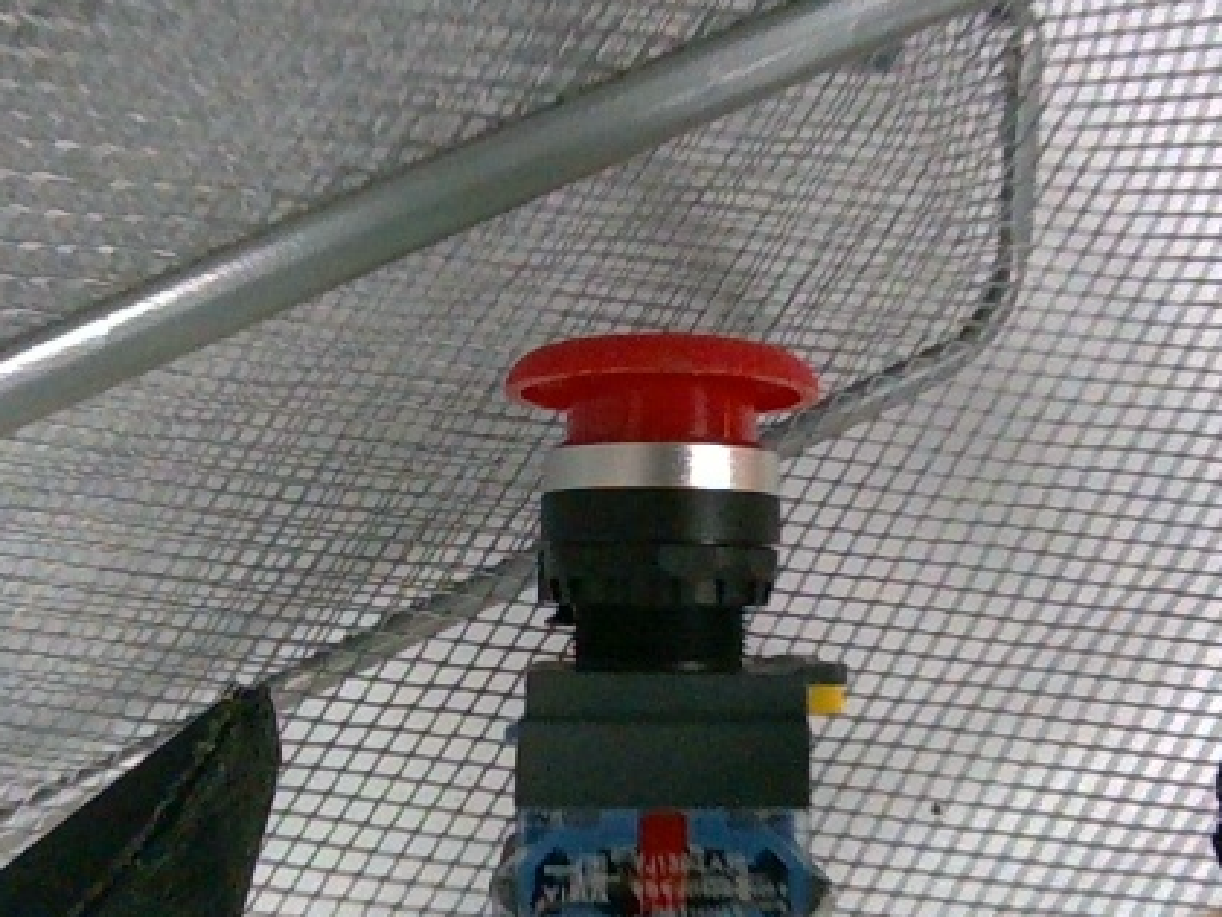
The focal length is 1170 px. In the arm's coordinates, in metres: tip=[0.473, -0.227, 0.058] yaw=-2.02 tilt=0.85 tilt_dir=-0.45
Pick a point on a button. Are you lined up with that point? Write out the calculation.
Button: pixel (653, 735)
Going straight down, the gripper lands at: (703, 732)
Offset right in the picture ≈ -0.005 m
Offset up in the picture ≈ 0.000 m
Picture right, in the arm's axes = (cos(yaw), sin(yaw)) = (cos(-2.02), sin(-2.02)) = (-0.434, -0.901)
Picture up, in the arm's axes = (-sin(yaw), cos(yaw)) = (0.901, -0.434)
Move = offset right · picture right + offset up · picture up = -0.005 · (-0.434, -0.901) + 0.000 · (0.901, -0.434) = (0.002, 0.005) m
Goal = tip + move = (0.473, -0.227) + (0.002, 0.005) = (0.475, -0.222) m
Distance to move = √(0.002² + 0.005²) = 0.005 m
Lined up (within 0.02 m)? 0.005 < 0.02, so yes
